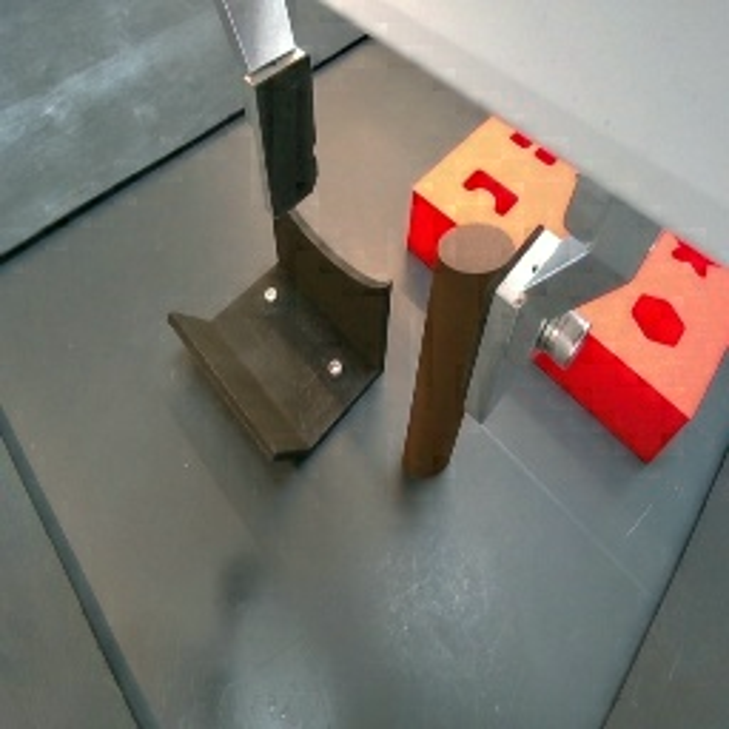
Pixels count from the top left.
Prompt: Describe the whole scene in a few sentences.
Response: A robot gripper is seen from above, with its metal fingers reaching down over a dark grey surface. An upright brown cylinder stands near the right finger, and a dark curved bracket with two screws is on the left. Behind the gripper on the right are orange and red blocks with shapes marked on top.

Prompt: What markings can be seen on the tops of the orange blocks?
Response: They have red cut-out shapes, including a hexagon and a star-like shape.

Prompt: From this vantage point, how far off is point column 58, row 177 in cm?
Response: Around 43.2 centimeters.

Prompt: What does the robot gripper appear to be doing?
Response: It seems to be picking up or placing an upright brown cylinder, which is between its open fingers.

